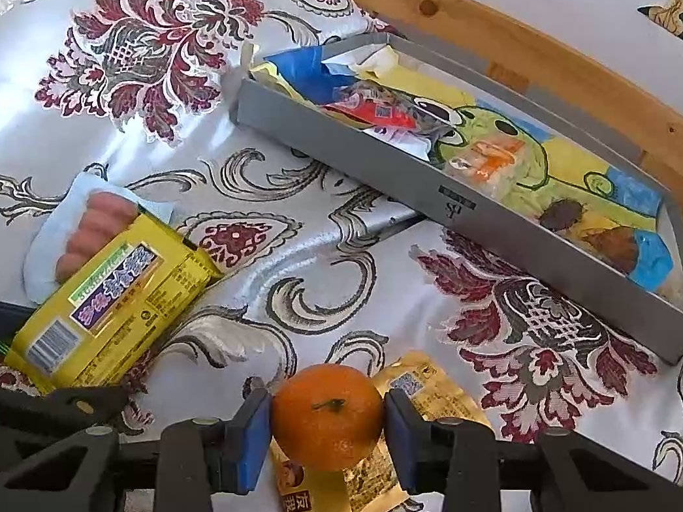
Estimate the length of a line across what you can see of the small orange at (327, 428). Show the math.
Actual span ≈ 3.2 cm
Opposite edges: (327, 364), (327, 470)
Span in the image = 470 - 364 = 106 px
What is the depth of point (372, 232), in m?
0.29
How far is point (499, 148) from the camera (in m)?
0.33
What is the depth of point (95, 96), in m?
0.30
